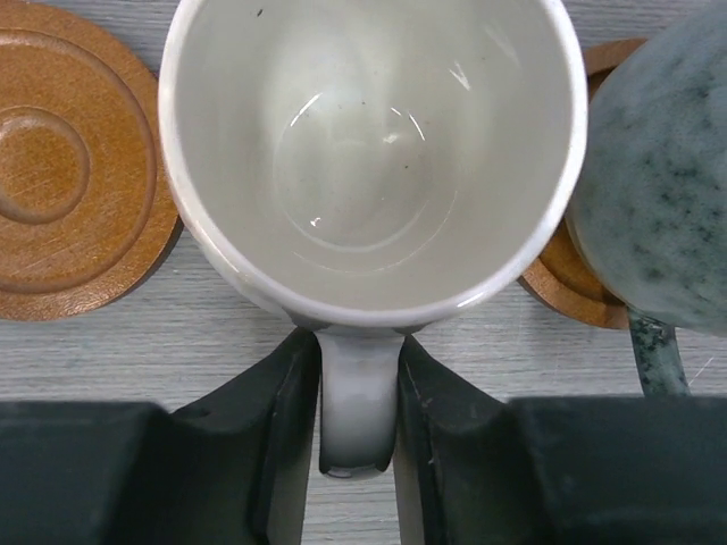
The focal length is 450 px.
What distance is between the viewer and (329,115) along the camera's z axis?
0.143 metres

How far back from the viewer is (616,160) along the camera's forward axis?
11.6cm

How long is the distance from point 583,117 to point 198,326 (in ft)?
0.481

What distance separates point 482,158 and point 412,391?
6.6 centimetres

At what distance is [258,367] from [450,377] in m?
0.043

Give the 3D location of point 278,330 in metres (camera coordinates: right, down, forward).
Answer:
(-0.031, 0.021, 0.176)

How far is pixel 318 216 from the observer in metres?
0.147

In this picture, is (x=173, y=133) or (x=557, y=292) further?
(x=557, y=292)

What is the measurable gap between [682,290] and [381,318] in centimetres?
8.3

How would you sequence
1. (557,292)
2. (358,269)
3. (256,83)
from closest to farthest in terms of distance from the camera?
1. (256,83)
2. (358,269)
3. (557,292)

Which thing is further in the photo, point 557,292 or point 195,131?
point 557,292

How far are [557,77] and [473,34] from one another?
0.027 metres

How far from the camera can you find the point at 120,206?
0.159 meters

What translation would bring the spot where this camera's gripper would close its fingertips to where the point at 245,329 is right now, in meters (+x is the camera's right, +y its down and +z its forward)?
(-0.042, 0.003, 0.026)

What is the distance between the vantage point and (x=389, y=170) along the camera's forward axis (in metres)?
0.147

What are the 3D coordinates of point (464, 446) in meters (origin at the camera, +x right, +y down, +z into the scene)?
(0.011, 0.017, 0.045)

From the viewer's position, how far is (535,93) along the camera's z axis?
0.095 m

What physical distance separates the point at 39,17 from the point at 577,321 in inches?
8.99

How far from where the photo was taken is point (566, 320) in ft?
0.600

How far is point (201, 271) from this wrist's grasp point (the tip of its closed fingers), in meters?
0.065

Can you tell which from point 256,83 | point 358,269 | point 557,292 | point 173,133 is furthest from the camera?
point 557,292

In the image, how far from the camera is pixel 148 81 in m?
0.154

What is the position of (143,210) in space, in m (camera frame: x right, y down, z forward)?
(-0.077, -0.024, 0.159)

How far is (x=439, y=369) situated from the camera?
100mm

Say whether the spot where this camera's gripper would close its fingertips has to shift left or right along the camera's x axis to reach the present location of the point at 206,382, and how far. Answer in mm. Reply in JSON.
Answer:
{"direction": "left", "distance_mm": 58}

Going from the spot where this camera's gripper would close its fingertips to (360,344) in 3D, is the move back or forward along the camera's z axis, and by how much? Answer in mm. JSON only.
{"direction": "back", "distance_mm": 53}

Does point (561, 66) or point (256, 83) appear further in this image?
point (256, 83)
